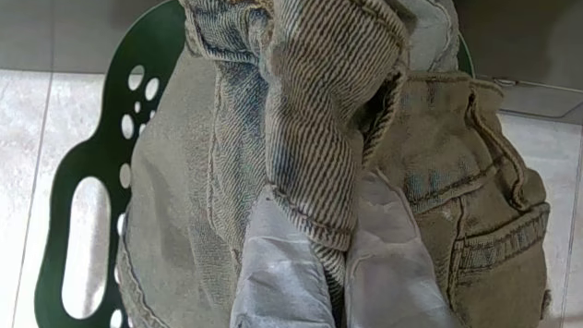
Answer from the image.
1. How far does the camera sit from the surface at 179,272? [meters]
0.284 m
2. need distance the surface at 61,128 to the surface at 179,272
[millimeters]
575 mm
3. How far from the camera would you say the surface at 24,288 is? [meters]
0.760 m
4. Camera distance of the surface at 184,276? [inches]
11.0 in
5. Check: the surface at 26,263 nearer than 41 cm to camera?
no
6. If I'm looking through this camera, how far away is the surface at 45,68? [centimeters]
77.2 cm
